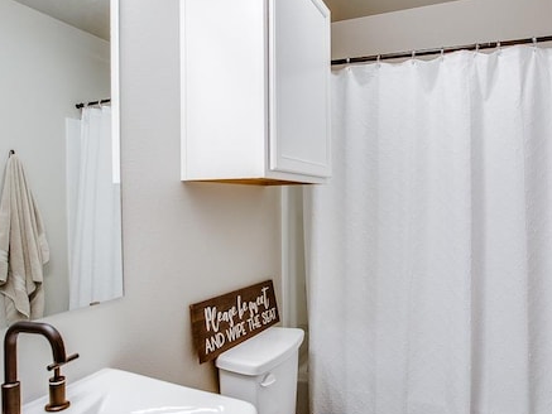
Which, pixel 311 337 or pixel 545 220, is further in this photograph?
pixel 311 337

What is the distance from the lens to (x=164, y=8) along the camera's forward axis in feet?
4.30

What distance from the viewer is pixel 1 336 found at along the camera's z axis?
2.83 feet

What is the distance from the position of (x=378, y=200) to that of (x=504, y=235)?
1.80 ft

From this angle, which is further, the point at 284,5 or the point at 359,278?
the point at 359,278

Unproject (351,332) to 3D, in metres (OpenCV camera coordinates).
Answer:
(0.37, 0.61, 2.00)

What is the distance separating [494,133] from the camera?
1779 mm

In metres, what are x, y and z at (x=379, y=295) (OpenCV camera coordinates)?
(0.49, 0.42, 1.95)

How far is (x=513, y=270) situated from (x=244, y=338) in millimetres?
1146

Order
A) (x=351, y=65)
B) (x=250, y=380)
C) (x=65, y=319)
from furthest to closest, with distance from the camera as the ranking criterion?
(x=351, y=65), (x=250, y=380), (x=65, y=319)

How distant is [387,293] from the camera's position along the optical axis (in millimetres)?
1940

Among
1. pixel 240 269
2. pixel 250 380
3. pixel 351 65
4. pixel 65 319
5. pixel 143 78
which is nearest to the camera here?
pixel 65 319

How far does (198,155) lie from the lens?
1333 mm

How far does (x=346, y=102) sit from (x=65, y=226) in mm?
1408

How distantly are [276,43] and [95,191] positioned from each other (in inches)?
26.3

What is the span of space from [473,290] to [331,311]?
65 centimetres

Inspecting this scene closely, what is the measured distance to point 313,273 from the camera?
2.05 metres

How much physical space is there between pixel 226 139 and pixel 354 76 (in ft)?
3.15

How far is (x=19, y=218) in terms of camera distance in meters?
0.92

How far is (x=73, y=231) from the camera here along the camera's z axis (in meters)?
1.03

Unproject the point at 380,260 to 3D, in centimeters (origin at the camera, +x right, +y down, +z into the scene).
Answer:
(49, 25, 194)

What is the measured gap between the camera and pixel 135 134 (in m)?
1.20

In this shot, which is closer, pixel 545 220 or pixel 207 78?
pixel 207 78
